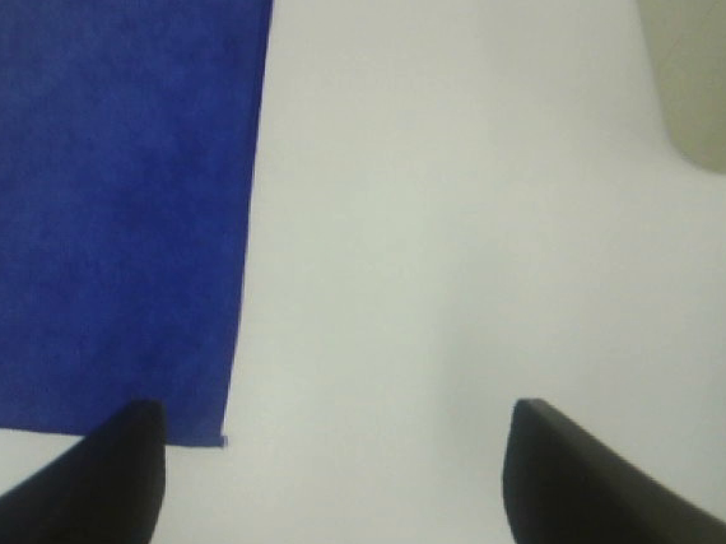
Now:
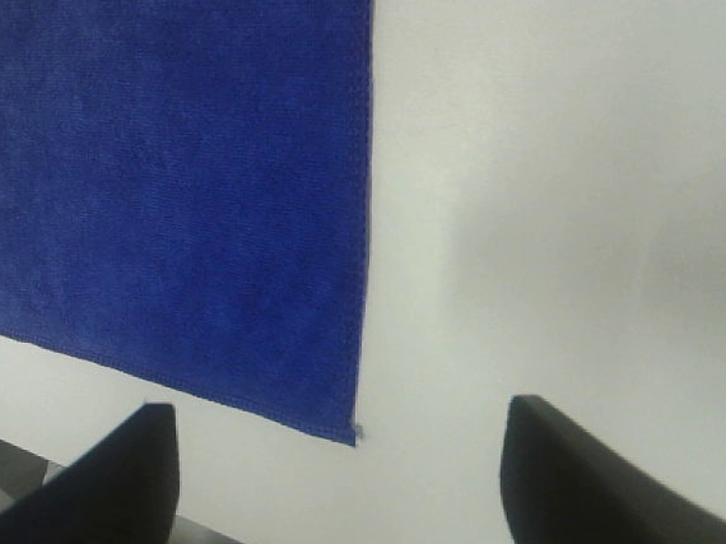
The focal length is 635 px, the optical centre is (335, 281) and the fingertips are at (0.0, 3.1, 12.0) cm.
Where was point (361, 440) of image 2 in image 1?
[227, 445]
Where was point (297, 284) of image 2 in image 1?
[189, 341]
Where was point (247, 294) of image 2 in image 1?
[150, 352]
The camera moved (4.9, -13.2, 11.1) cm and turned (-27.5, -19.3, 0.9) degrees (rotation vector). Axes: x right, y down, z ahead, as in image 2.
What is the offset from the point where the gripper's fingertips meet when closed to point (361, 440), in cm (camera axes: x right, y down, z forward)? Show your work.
Same point in image 1: (227, 445)
Lens distortion: small
With the camera's turn undone = (227, 445) rotated by (27.5, 19.3, -0.9) degrees = (447, 131)
Disparity in y = 131 − 440 = -309 px
Pixels from centre = 131 − 281 = -150 px
Depth = (focal length × move down − pixels from centre × move ahead) / disparity = (635 × (-13.2) − (-150) × 11.1) / (-309) = (-8382 − (-1665)) / (-309) = -6717 / (-309) = 21.7 cm
Right of the camera = (x − centre x) × depth / focal length = (361 − 335) × 21.7 / 635 = 0.9 cm
Down from the camera = (y − centre y) × depth / focal length = (440 − 281) × 21.7 / 635 = 5.4 cm
Offset = (right, down, depth) − fingertips = (0.9, 5.4, 21.7) − (0.0, 3.1, 12.0) = (0.9, 2.3, 9.7) cm
Between the fingers? no
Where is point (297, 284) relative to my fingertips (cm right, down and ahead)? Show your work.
Same point in image 1: (189, 341)
Lens distortion: small
With the camera's turn undone = (189, 341) rotated by (27.5, 19.3, -0.9) degrees = (406, 23)
Disparity in y = 23 − 284 = -261 px
Pixels from centre = 23 − 281 = -258 px
Depth = (focal length × move down − pixels from centre × move ahead) / disparity = (635 × (-13.2) − (-258) × 11.1) / (-261) = (-8382 − (-2863.8)) / (-261) = -5518.2 / (-261) = 21.1 cm
Right of the camera = (x − centre x) × depth / focal length = (297 − 335) × 21.1 / 635 = -1.3 cm
Down from the camera = (y − centre y) × depth / focal length = (284 − 281) × 21.1 / 635 = 0.1 cm
Offset = (right, down, depth) − fingertips = (-1.3, 0.1, 21.1) − (0.0, 3.1, 12.0) = (-1.3, -3.0, 9.1) cm
Between the fingers? no
